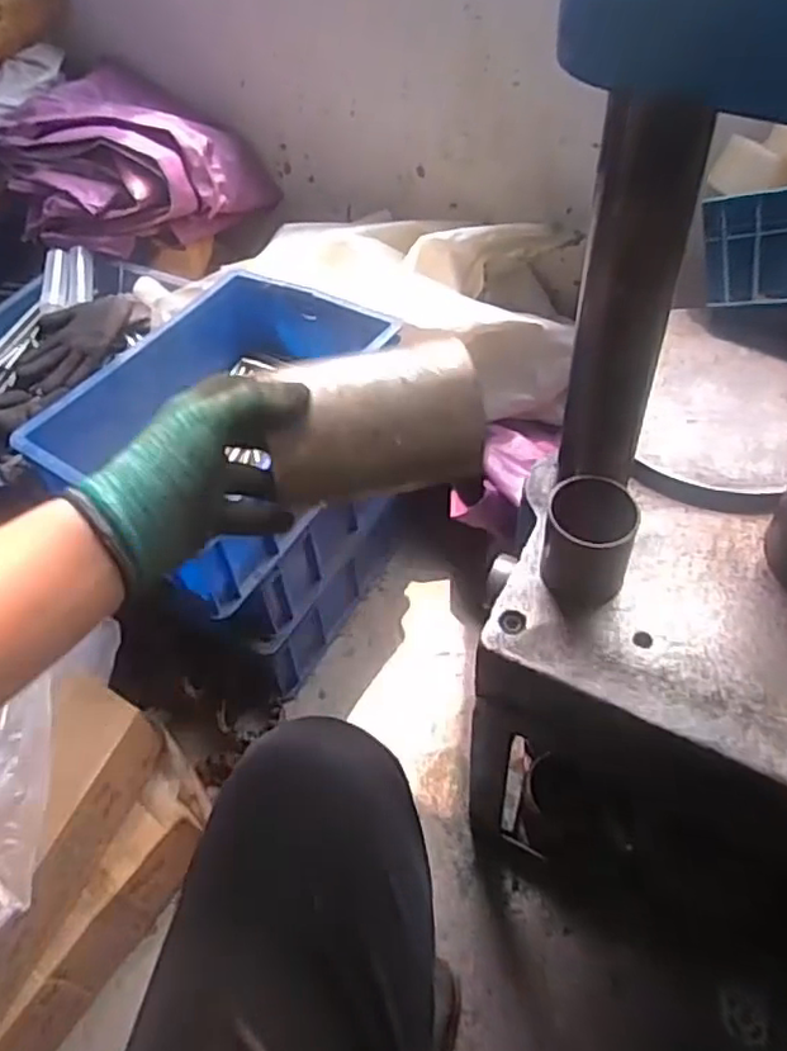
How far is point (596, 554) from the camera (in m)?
0.58
